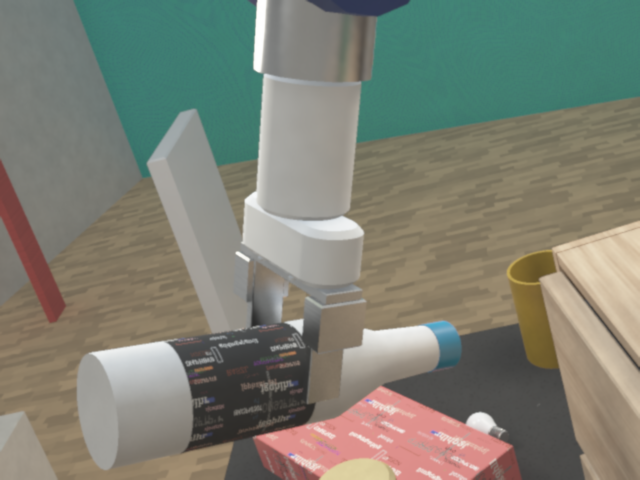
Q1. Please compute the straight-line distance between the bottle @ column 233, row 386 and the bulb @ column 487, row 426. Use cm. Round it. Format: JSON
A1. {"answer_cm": 47}

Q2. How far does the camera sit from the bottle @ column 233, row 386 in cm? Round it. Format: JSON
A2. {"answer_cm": 52}

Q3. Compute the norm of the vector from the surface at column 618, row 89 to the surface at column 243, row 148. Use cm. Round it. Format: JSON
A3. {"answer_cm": 172}

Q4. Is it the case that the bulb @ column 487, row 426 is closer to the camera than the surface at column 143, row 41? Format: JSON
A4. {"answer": true}

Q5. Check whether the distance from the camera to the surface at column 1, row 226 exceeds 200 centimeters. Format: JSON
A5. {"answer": true}

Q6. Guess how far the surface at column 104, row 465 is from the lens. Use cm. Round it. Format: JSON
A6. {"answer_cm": 51}

